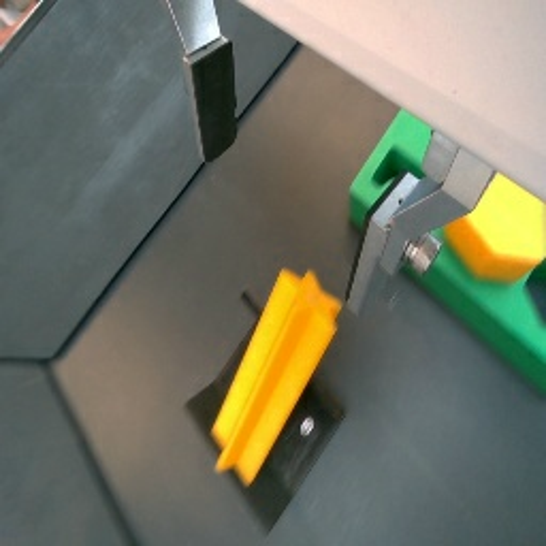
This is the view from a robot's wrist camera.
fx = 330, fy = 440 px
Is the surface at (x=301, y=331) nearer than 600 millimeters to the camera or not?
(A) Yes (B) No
A
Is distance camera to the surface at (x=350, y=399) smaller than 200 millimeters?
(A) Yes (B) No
B
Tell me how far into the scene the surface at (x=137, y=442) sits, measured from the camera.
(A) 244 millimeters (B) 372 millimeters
B
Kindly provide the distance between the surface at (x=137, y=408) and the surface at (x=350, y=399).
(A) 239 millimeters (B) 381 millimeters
A
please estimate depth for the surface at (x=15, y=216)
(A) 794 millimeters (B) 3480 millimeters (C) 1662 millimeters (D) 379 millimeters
D
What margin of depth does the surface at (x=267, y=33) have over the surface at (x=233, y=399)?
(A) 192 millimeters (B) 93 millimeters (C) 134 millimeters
C
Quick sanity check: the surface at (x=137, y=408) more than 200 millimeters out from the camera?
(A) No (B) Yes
B
